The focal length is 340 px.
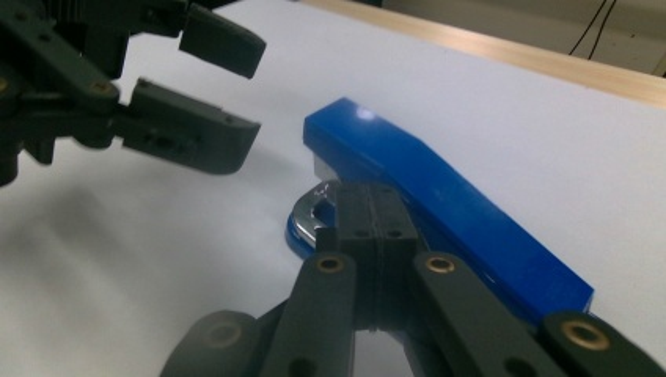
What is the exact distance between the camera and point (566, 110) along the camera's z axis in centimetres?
22.6

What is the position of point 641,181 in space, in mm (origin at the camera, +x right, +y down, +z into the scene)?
(162, -3, 178)

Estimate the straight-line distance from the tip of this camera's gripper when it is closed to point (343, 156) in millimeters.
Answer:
21

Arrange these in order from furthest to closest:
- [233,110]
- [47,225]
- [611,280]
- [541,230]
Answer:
1. [233,110]
2. [47,225]
3. [541,230]
4. [611,280]

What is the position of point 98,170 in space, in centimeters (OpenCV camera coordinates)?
(-14.6, -1.1, 21.2)

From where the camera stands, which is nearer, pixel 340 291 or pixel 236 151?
pixel 340 291

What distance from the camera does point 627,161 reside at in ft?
0.620

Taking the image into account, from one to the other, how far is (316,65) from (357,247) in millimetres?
255

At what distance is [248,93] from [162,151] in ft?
0.561

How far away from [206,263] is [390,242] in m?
0.115

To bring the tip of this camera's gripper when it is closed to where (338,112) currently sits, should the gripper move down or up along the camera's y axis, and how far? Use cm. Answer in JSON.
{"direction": "up", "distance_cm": 3.6}

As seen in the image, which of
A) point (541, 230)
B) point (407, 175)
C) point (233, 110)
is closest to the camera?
point (407, 175)

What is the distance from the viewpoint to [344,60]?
298 millimetres

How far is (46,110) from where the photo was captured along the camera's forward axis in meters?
0.091

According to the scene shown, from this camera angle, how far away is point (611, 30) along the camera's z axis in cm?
104.4

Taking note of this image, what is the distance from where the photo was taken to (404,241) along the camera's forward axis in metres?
0.070

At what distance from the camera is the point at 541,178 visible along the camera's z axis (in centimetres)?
18.4

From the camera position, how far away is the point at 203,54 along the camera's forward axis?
0.181 m

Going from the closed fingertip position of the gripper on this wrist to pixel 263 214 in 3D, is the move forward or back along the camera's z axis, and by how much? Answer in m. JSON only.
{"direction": "forward", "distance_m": 0.064}

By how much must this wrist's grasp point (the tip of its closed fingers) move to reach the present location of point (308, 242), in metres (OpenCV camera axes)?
(-0.019, 0.017, 0.036)

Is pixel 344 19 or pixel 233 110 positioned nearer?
pixel 233 110

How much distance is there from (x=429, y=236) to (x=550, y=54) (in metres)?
0.326

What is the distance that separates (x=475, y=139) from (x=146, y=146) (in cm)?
18.1

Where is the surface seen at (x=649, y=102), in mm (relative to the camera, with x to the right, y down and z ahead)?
(249, -67, 267)

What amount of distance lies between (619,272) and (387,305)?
0.423 ft

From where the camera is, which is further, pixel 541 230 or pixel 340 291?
pixel 541 230

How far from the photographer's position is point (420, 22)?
40.4cm
